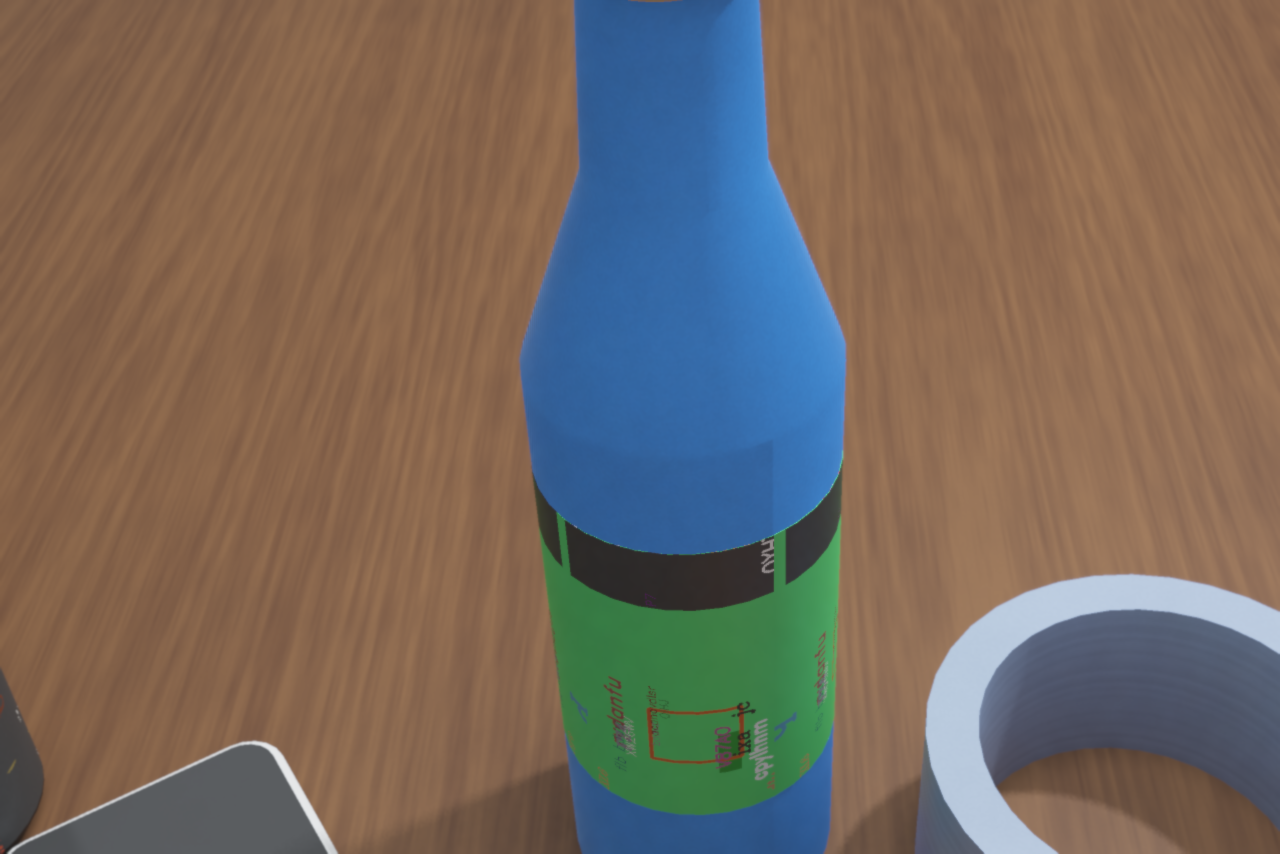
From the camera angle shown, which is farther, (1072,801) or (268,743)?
(268,743)

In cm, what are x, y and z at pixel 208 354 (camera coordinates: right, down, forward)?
(-14.2, -2.4, 54.7)

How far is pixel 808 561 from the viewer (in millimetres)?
313

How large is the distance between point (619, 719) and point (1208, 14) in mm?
493

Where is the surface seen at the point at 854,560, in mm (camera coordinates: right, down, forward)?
(59, 37, 458)

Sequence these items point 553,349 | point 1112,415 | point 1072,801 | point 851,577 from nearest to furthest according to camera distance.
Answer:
point 553,349 < point 1072,801 < point 851,577 < point 1112,415

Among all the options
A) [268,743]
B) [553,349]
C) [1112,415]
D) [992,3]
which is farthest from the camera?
[992,3]

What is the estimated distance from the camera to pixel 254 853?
1.256 ft

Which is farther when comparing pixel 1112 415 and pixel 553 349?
pixel 1112 415

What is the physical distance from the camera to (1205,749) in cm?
39.3

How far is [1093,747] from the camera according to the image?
0.40 metres

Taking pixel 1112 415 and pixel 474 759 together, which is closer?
pixel 474 759

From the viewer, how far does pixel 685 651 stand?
314 mm

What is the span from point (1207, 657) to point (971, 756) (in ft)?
0.23

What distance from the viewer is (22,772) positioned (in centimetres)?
39.3

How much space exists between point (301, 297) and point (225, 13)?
0.24 metres

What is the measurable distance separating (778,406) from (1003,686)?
12.0cm

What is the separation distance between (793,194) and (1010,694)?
0.27 metres

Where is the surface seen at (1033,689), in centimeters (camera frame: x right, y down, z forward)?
(9.0, 6.0, 38.2)

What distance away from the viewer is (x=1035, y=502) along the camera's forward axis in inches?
18.58

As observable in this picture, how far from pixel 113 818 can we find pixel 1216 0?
21.84 inches

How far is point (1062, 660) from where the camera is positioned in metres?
0.38

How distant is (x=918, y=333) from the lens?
0.54 m
